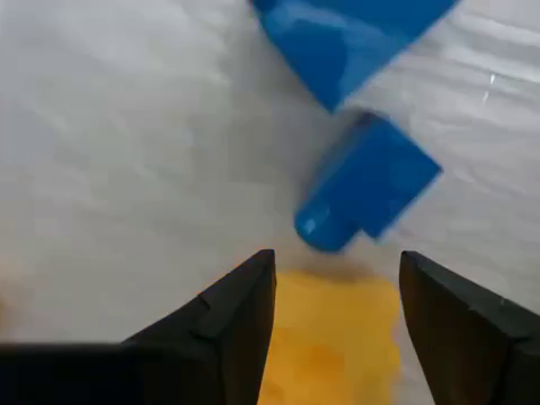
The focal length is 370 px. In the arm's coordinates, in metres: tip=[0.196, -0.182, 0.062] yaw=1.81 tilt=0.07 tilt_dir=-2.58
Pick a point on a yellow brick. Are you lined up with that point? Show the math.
Yellow brick: at (325, 330)
Where the gripper would land: (336, 222)
Error right in the picture ~ -0.005 m
Error up in the picture ~ -0.041 m
Picture right, in the arm's axes = (cos(yaw), sin(yaw)) = (cos(1.81), sin(1.81)) = (-0.237, 0.972)
Picture up, in the arm's axes = (-sin(yaw), cos(yaw)) = (-0.972, -0.237)
Move = error right * picture right + error up * picture up = -0.005 * (-0.237, 0.972) + (-0.041) * (-0.972, -0.237) = (0.041, 0.005) m
Target = tip + move = (0.196, -0.182) + (0.041, 0.005) = (0.237, -0.177) m
Length of the move = sqrt(0.041**2 + 0.005**2) = 0.041 m
Lined up (within 0.02 m)? 0.041 >= 0.02, so no
